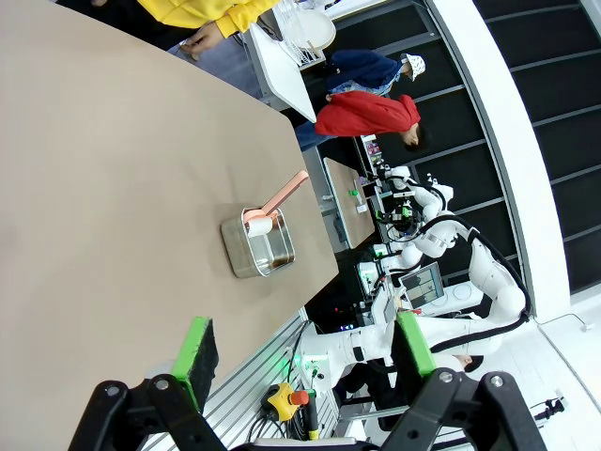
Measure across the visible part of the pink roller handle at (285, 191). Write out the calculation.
Physical size ≈ 10.7 cm
Endpoints: (264, 212), (306, 172)
Size in the image = sqrt((306 - 264)^2 + (212 - 172)^2) = 58 px
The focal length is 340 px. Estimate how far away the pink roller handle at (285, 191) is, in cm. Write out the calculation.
Depth = focal length * physical size / size in the image = 340 * 10.7 / 58 = 62.7 cm
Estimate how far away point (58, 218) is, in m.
0.30
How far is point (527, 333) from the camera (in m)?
3.76
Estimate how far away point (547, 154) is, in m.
3.44
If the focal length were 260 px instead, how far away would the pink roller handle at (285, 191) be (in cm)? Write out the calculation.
Depth = focal length * physical size / size in the image = 260 * 10.7 / 58 = 48.0 cm
